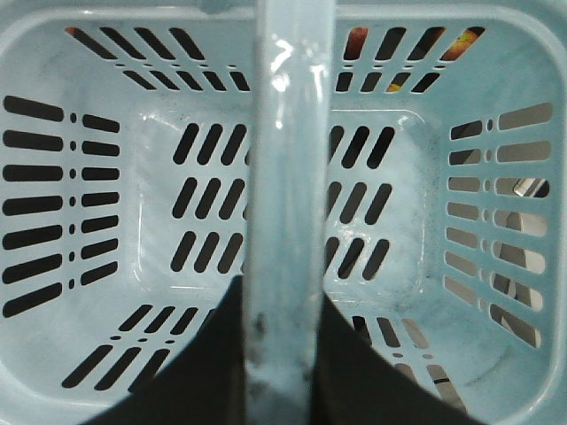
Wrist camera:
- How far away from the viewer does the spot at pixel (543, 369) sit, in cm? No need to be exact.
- That's 19cm.
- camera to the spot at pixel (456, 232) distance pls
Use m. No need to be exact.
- Maybe 0.29m.
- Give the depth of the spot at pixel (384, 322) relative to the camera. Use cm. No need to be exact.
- Its depth is about 29cm.
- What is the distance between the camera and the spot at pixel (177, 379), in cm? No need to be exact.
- Maybe 7cm.
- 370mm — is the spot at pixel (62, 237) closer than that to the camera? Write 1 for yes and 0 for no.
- 1
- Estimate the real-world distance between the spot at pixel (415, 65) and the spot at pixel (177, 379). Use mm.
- approx 223mm
